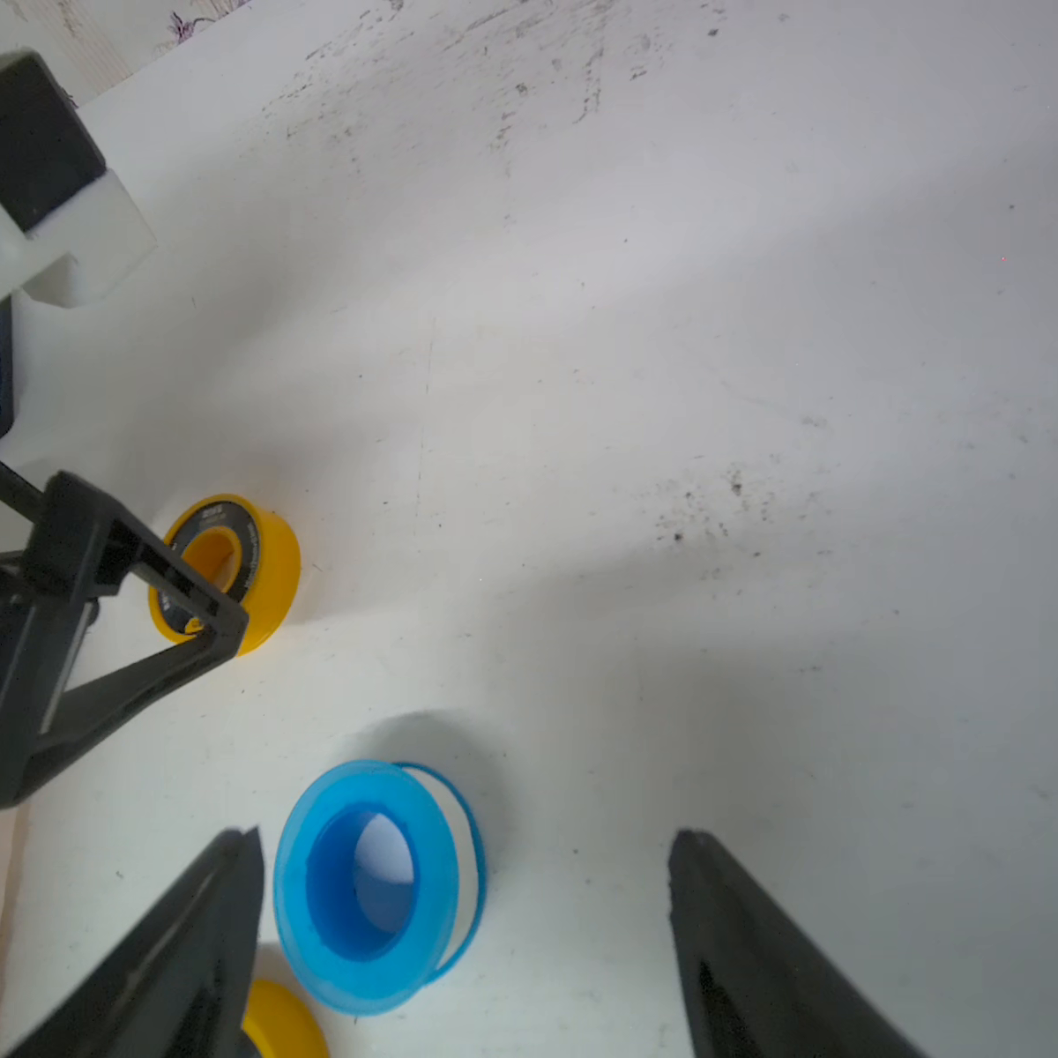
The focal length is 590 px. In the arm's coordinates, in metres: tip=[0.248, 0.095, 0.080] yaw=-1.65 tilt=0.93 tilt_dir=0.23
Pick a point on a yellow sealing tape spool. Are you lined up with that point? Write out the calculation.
Yellow sealing tape spool: pixel (272, 1008)
Going straight down, the gripper lands at: (559, 838)
Gap right in the picture: about -0.081 m
Gap up in the picture: about -0.042 m
Picture right, in the arm's axes = (cos(yaw), sin(yaw)) = (cos(-1.65), sin(-1.65)) = (-0.079, -0.997)
Picture up, in the arm's axes = (-sin(yaw), cos(yaw)) = (0.997, -0.079)
Move = gap right * picture right + gap up * picture up = -0.081 * (-0.079, -0.997) + (-0.042) * (0.997, -0.079) = (-0.035, 0.084) m
New position = tip + move = (0.248, 0.095) + (-0.035, 0.084) = (0.213, 0.179) m
Length of the move = sqrt((-0.035)^2 + 0.084^2) = 0.091 m
Lined up (within 0.02 m)? 0.091 >= 0.02, so no
